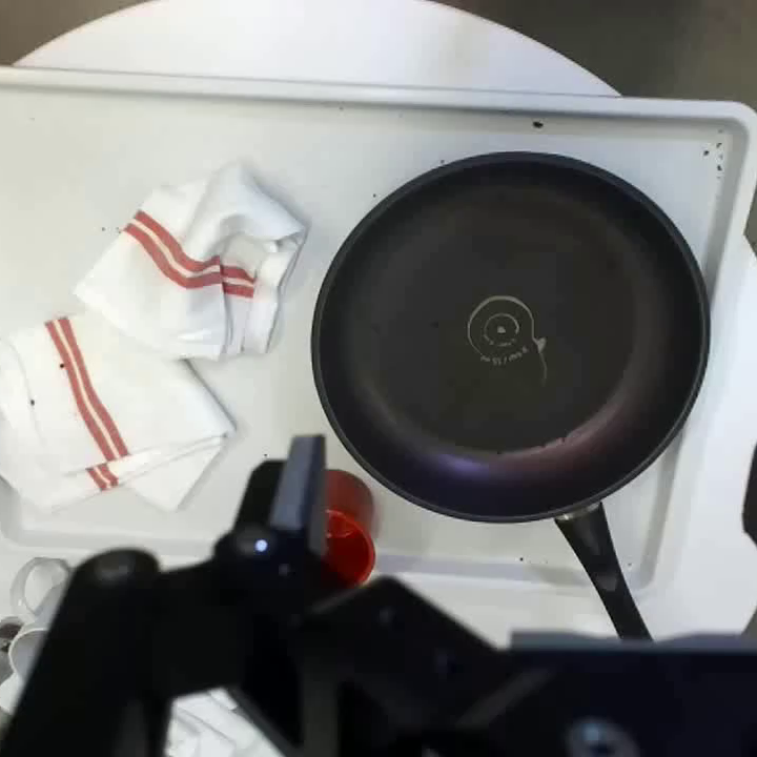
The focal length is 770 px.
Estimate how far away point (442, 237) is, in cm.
62.9
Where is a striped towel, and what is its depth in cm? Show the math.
Pixel: (180, 285)
Edge pixels: (150, 345), (268, 196)
Size in the image = √((268 - 150)² + (345 - 196)²) = 190 px
Actual size ≈ 15.4 cm
Depth = focal length × actual size / size in the image = 770 × 15.4 / 190 = 62.4 cm
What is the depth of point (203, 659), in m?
0.12
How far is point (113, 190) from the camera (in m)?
0.64
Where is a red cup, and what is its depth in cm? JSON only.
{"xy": [343, 543], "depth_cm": 71.4}
